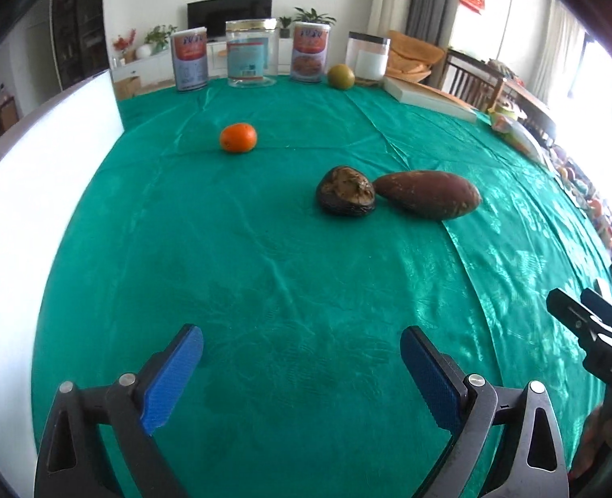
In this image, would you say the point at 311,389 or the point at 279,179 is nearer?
the point at 311,389

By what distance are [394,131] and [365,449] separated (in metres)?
0.325

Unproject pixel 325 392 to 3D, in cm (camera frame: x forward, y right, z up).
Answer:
(10.5, 1.0, -6.9)

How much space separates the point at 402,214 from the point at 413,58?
2.343 metres

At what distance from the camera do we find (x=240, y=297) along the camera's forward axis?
131 millimetres

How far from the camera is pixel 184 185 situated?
0.599ft

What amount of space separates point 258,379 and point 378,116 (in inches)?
13.75

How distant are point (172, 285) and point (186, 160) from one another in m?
0.133

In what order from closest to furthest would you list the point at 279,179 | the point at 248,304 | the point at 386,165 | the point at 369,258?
the point at 248,304
the point at 369,258
the point at 279,179
the point at 386,165

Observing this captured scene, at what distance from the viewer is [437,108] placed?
384 mm

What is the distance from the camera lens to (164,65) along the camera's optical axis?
5.643 ft

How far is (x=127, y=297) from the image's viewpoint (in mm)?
120

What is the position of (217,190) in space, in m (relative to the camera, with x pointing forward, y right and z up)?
(0.182, -0.069, 0.046)

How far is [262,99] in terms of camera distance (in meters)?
0.310

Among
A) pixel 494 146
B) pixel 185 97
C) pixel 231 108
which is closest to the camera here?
pixel 231 108

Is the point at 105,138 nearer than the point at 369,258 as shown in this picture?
No

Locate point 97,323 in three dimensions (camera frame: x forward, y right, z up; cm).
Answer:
(10.6, -12.8, -4.4)

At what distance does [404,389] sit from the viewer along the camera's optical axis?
0.351 ft

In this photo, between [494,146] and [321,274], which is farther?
[494,146]

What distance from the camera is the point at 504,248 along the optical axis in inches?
7.01

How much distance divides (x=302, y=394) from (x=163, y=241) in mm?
128

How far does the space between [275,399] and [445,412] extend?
0.248ft

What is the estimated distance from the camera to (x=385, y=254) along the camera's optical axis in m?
0.159
